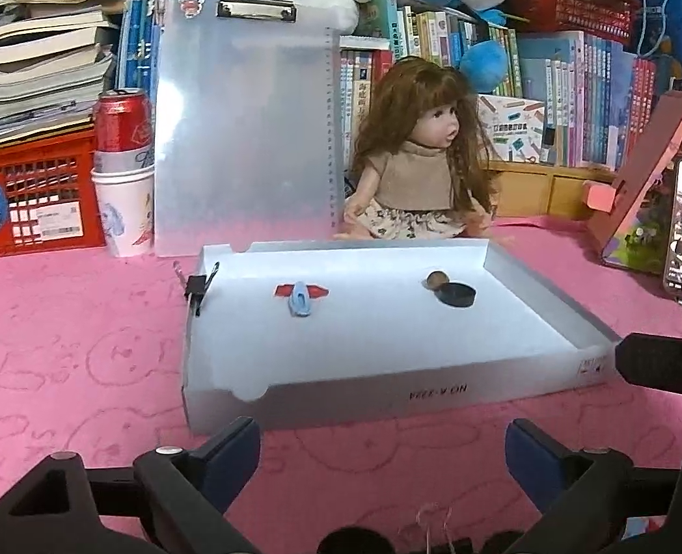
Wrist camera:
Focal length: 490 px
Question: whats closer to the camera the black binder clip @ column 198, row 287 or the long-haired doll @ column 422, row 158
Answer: the black binder clip

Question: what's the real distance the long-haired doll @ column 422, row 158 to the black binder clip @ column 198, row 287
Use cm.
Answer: 32.5 cm

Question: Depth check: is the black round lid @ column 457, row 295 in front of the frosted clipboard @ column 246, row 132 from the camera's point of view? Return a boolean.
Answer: true

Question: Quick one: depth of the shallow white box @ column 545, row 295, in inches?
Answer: 16.2 in

